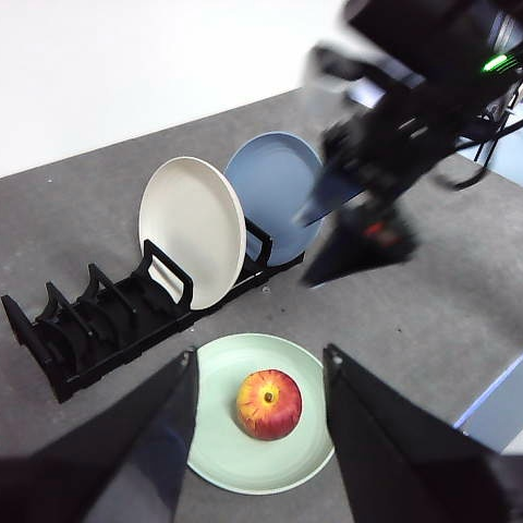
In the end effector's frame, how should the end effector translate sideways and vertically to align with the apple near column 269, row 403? The gripper should go 0.8 centimeters to the right and 24.6 centimeters down.
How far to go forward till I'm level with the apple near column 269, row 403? That'd be 31.5 centimeters.
